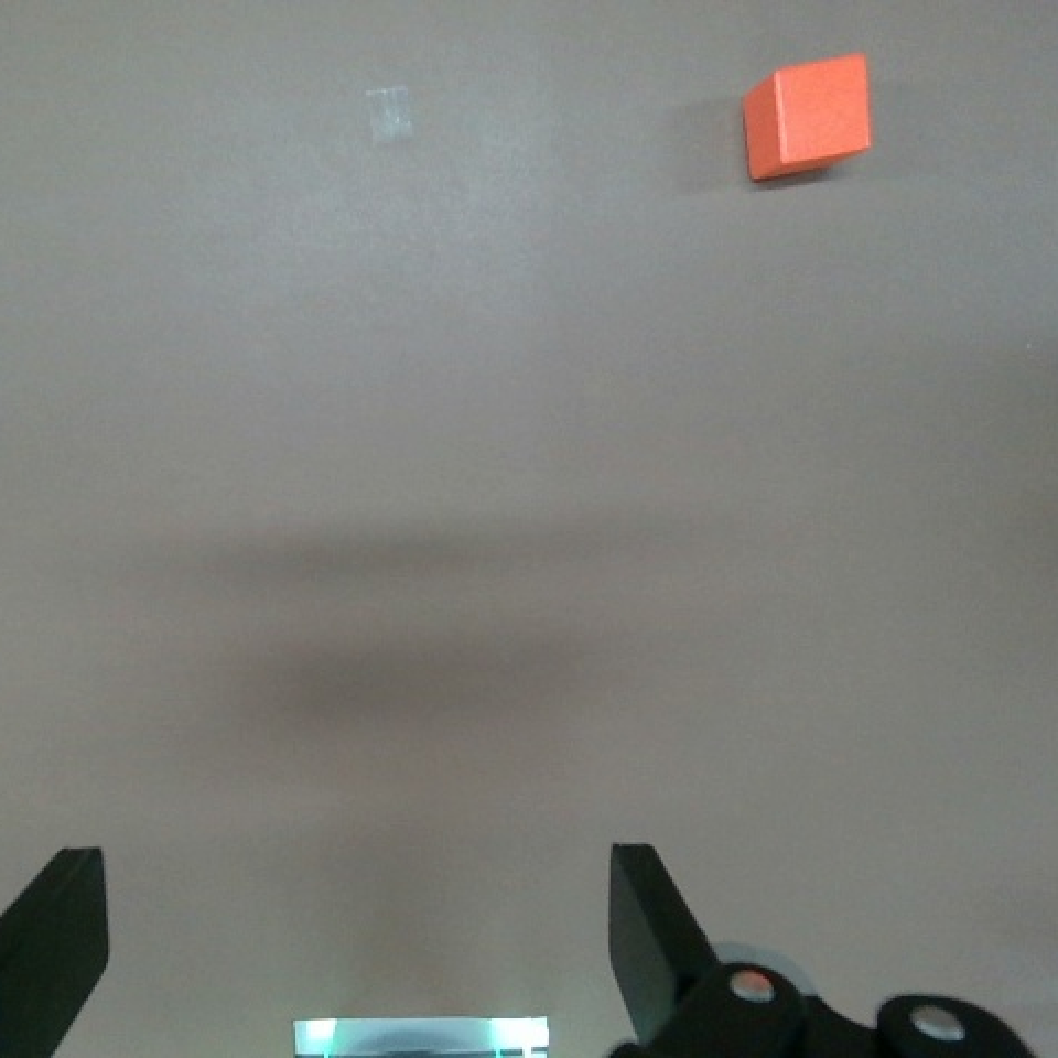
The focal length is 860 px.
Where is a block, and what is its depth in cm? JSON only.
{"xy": [807, 115], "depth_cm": 47.9}
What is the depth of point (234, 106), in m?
0.508
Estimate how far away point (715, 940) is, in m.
0.636
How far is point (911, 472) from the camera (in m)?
0.556
